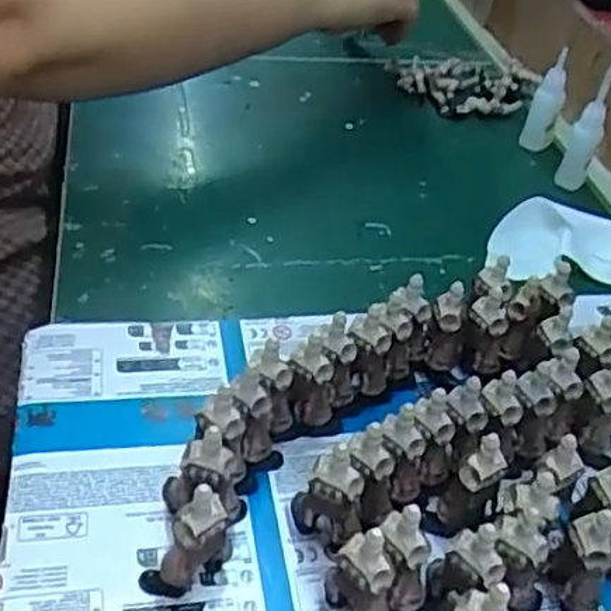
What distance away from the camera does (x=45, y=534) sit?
352 millimetres

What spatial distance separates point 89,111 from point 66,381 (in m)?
0.238

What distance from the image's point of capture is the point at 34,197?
29.60 inches

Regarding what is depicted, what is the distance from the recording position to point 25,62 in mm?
490

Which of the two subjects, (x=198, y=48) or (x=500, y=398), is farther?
(x=198, y=48)

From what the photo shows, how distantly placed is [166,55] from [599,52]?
0.350 m

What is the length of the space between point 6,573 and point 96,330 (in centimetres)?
14.7

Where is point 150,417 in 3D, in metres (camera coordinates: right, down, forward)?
(-0.078, 0.057, 0.411)

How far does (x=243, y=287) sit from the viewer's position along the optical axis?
49.6 cm

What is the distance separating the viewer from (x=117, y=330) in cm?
44.8

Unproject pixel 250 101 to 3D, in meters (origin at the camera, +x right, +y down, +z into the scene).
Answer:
(-0.046, -0.170, 0.667)

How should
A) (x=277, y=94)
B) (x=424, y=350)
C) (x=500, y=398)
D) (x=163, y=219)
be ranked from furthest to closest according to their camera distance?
(x=277, y=94)
(x=163, y=219)
(x=424, y=350)
(x=500, y=398)

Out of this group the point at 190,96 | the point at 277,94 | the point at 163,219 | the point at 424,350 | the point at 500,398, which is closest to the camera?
the point at 500,398

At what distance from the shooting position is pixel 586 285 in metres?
0.520

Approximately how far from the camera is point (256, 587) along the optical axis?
0.349 m

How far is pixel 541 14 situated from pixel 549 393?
46.4 centimetres

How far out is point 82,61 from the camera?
492 millimetres

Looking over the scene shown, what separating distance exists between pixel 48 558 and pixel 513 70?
0.582 metres

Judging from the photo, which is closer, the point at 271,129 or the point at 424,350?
the point at 424,350

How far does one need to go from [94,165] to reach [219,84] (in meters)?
0.149

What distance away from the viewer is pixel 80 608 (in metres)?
0.330

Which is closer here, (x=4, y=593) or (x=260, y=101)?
(x=4, y=593)

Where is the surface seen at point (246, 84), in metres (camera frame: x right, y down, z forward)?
(-0.051, -0.191, 0.692)
